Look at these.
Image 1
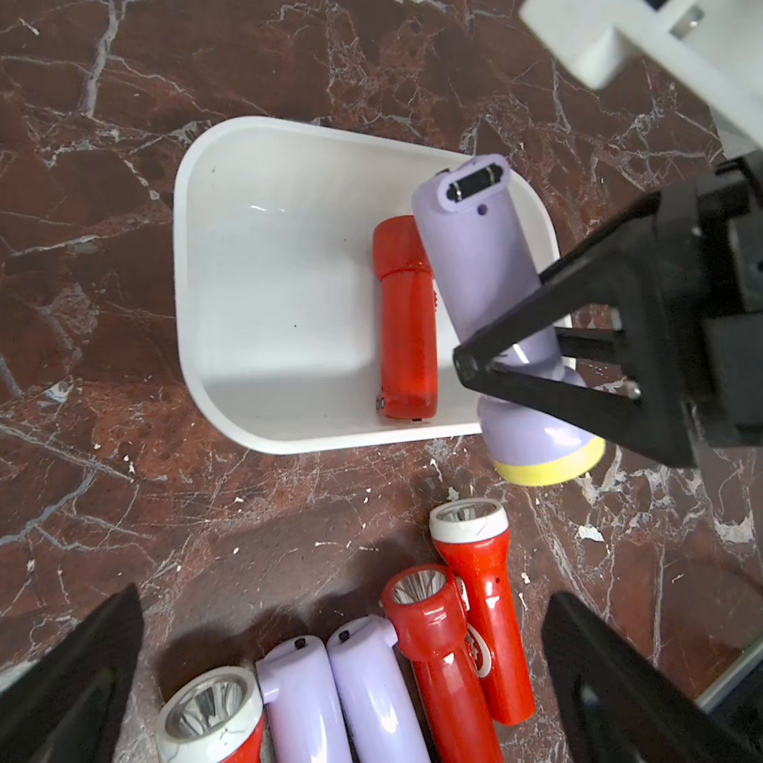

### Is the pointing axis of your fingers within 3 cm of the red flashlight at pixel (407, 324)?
no

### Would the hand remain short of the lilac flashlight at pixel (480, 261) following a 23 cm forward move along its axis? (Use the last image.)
no

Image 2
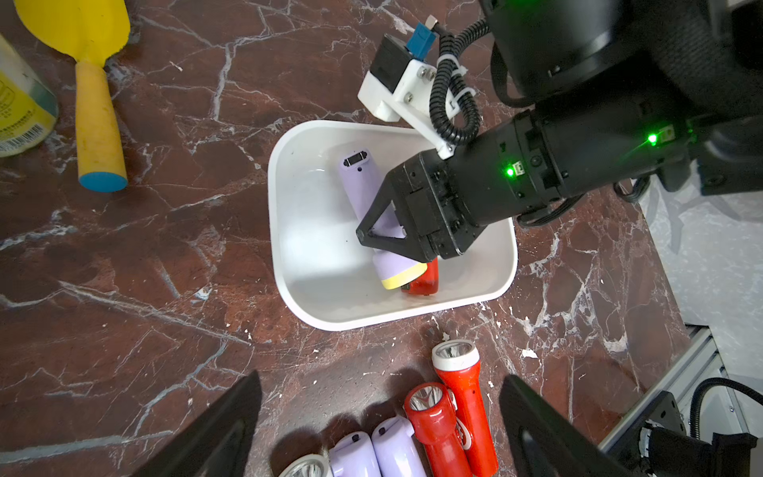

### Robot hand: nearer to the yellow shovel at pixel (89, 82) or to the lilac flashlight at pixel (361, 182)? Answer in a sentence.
Go with the lilac flashlight.

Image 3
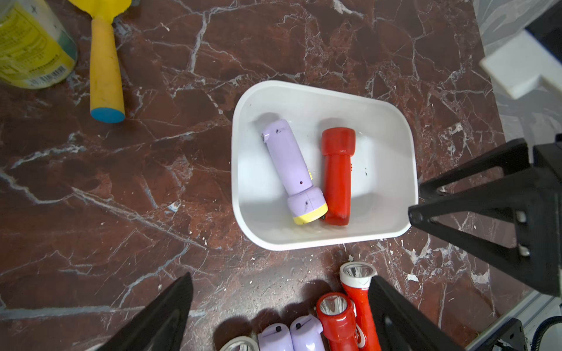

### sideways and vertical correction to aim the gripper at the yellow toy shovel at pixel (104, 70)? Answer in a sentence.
Move 16.9 cm to the left and 8.7 cm up.

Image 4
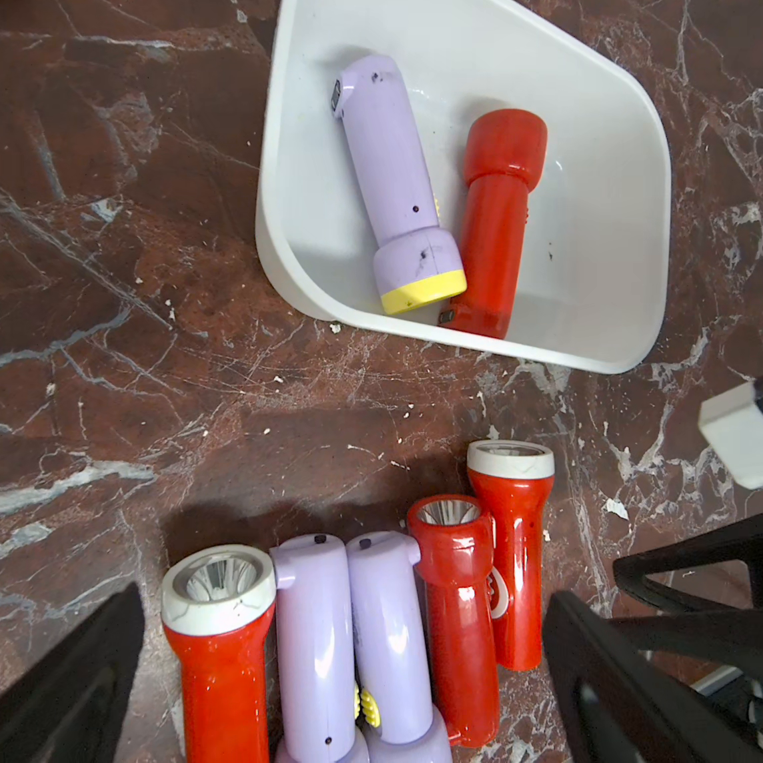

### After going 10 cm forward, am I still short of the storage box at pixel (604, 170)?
yes

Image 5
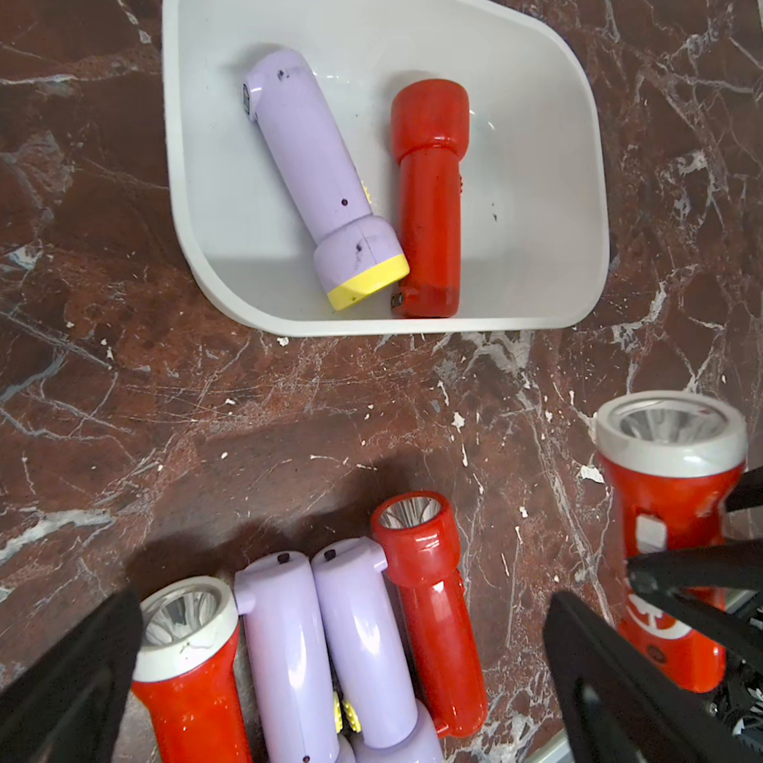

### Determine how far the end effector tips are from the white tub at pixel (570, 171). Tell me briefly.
28.5 cm from the fingertips.

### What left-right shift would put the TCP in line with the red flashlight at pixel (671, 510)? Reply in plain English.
For the red flashlight at pixel (671, 510): 12.5 cm to the right.

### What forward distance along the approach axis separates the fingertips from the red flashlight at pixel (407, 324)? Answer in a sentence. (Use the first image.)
The red flashlight at pixel (407, 324) is 20.1 cm ahead.

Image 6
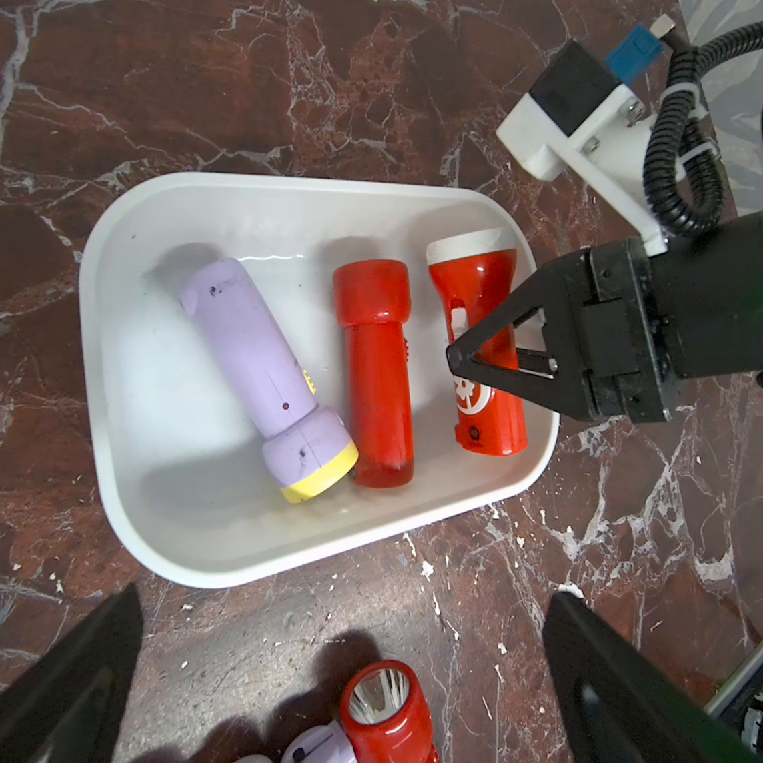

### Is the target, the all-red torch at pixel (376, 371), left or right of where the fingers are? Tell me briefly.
Easy: right.

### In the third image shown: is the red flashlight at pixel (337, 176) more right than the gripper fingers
yes

